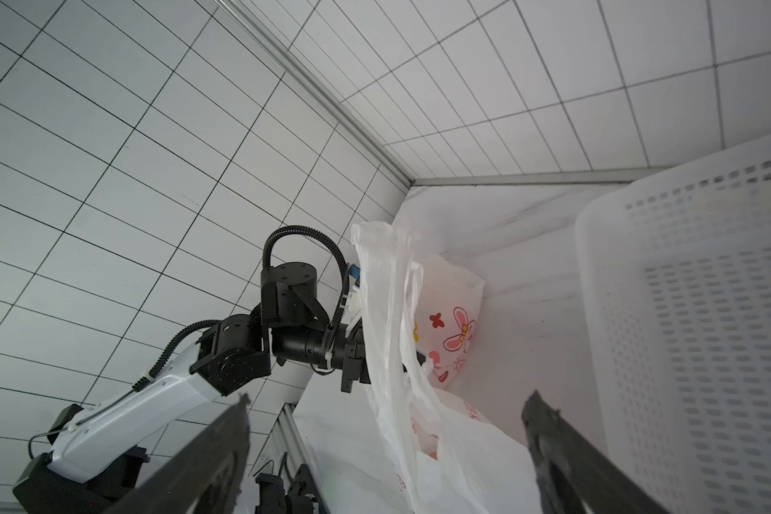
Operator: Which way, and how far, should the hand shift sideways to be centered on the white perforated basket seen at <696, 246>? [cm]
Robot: Approximately 35.9 centimeters right.
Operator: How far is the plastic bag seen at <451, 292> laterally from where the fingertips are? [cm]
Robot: Maybe 10.6 centimeters right.
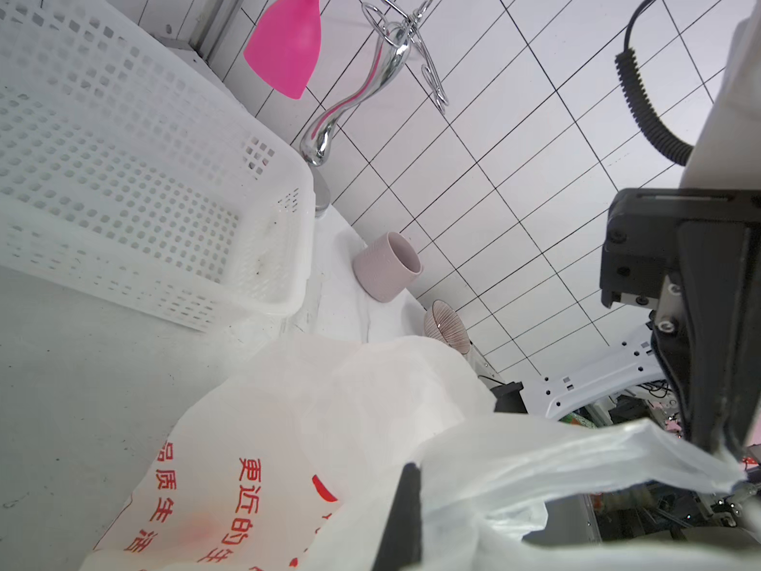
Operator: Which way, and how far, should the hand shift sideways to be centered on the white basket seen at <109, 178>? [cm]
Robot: Approximately 30.9 centimeters left.
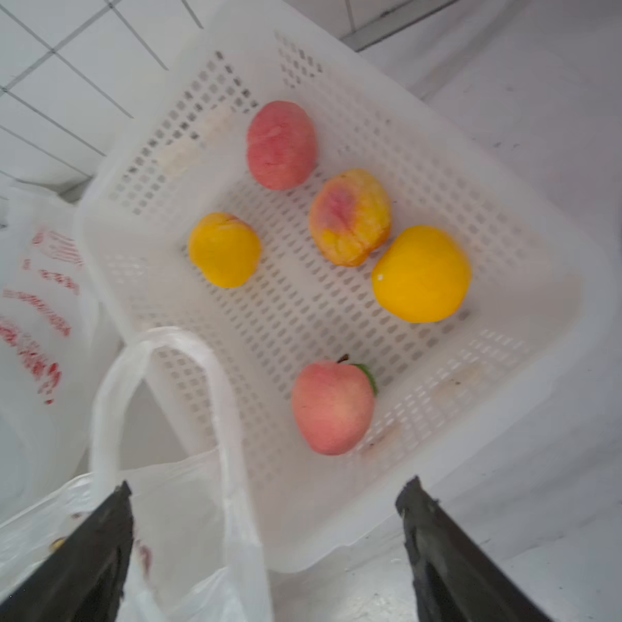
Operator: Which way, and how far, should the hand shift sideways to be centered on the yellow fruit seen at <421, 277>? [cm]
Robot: Approximately 10.5 centimeters right.
